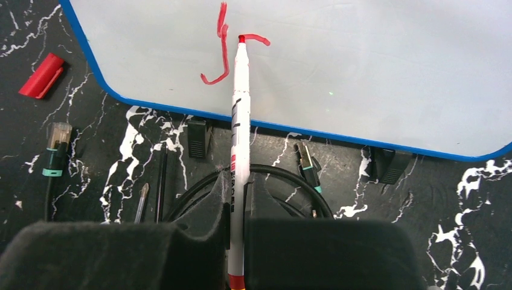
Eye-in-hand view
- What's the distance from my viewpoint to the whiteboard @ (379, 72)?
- The camera is separated from the whiteboard @ (379, 72) by 0.148 m.
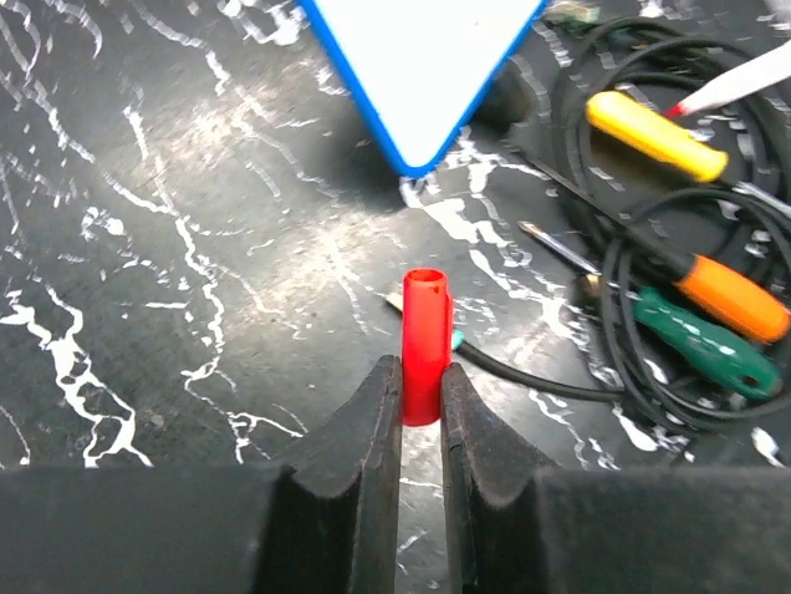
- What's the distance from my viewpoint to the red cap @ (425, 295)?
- The camera is separated from the red cap @ (425, 295) by 0.134 m.
